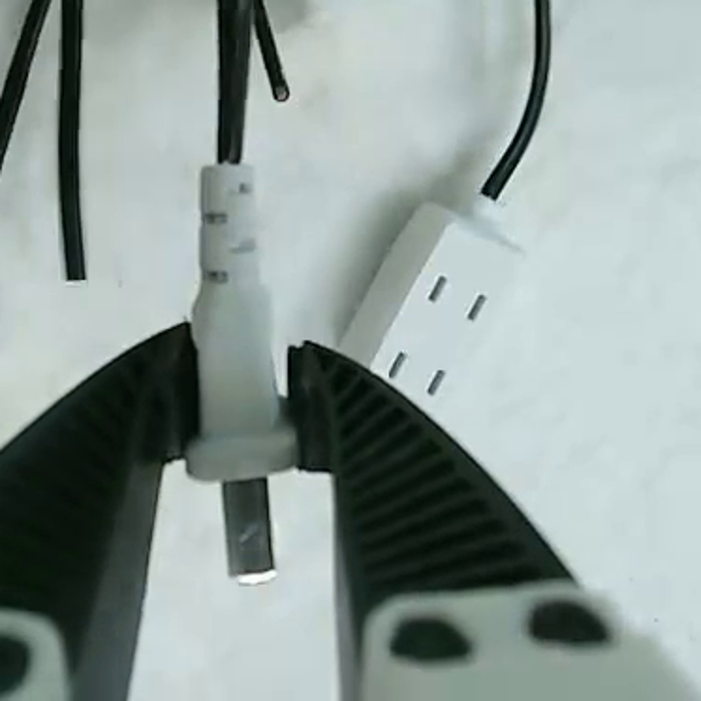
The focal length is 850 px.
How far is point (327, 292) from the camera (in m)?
0.221
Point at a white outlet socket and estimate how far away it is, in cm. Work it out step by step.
Pixel: (433, 309)
Edges: (370, 285), (485, 332)
Span in the image = sqrt((485 - 370)**2 + (332 - 285)**2) = 124 px
Actual span ~ 3.1 cm
Distance = focal length * actual span / span in the image = 850 * 3.1 / 124 = 21.2 cm
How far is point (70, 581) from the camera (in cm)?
8.3
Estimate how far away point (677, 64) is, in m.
0.222
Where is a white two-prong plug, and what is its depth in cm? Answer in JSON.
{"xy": [228, 292], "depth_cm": 12.9}
